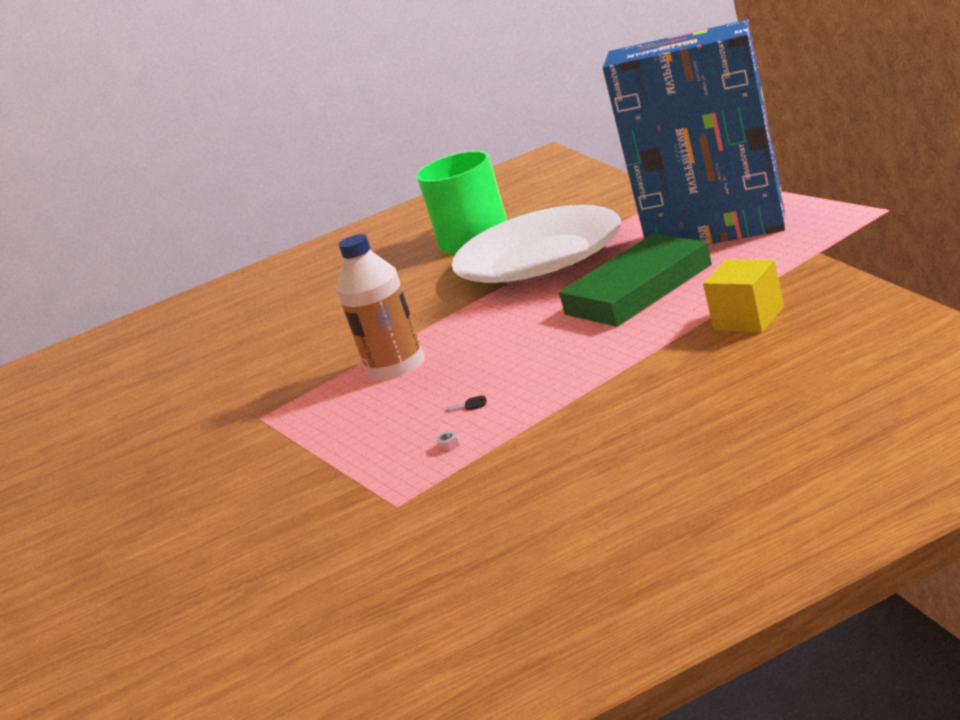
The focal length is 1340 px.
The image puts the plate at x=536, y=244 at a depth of 5 feet.
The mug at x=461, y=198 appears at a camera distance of 5 feet.
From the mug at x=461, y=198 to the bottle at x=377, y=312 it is 1 foot.
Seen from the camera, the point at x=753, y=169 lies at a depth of 5 feet.
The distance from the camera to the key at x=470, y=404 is 4 feet.
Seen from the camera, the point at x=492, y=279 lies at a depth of 5 feet.
